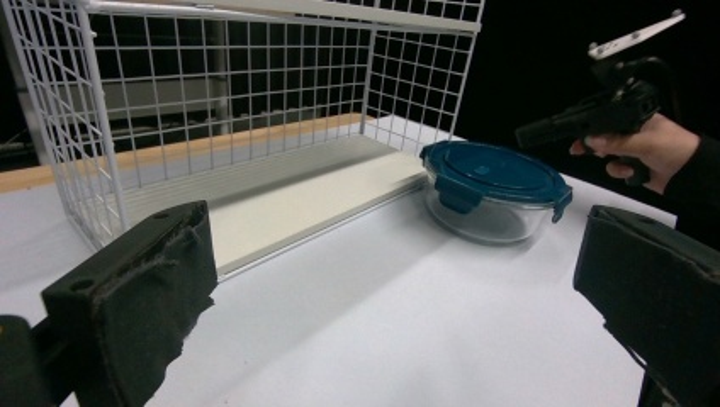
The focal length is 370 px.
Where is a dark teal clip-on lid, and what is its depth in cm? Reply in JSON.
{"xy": [491, 173], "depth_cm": 37.6}
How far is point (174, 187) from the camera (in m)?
0.372
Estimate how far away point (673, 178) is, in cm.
39.1
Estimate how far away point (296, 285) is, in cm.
29.3
